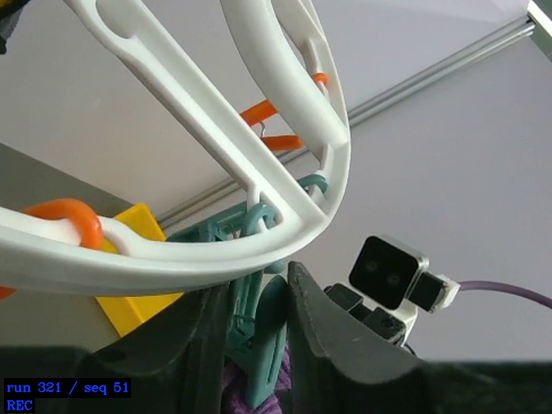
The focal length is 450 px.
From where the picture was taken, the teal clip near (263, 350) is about 14.0 centimetres away.
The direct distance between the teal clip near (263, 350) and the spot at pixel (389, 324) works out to 15.4 centimetres.
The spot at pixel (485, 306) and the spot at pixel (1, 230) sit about 90.7 centimetres from each other.
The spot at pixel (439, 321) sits 86.6 centimetres from the camera.
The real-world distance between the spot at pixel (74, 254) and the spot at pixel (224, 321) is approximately 5.0 centimetres.
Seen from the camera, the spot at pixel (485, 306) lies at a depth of 84.9 centimetres.
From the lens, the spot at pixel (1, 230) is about 7.9 centimetres away.
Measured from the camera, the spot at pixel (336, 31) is 77.8 centimetres away.
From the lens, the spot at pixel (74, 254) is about 8.7 centimetres away.
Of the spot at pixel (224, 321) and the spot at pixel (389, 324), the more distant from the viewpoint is the spot at pixel (389, 324).
